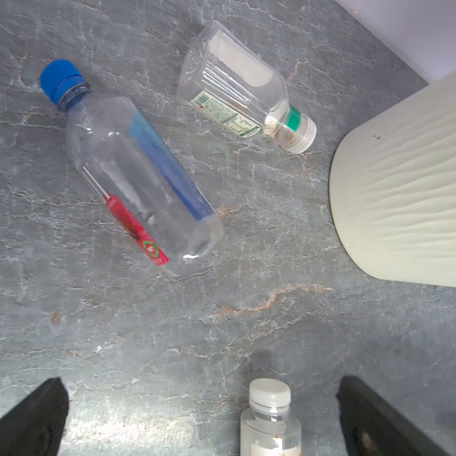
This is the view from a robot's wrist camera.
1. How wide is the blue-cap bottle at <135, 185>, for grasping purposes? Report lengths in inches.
2.5
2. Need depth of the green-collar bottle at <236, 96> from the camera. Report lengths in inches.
10.2
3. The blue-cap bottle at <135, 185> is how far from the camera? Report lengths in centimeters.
20.5
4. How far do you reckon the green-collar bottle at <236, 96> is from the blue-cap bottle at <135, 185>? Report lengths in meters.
0.133
